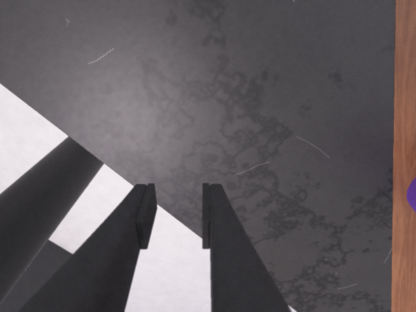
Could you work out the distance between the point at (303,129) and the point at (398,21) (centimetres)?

7.7 centimeters.

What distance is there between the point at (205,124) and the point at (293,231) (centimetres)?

12.3 centimeters.

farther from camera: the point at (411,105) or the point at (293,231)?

The point at (293,231).

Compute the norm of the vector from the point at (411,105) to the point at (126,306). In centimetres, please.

215.9 centimeters.

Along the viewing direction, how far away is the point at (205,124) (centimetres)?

17.7 centimeters.

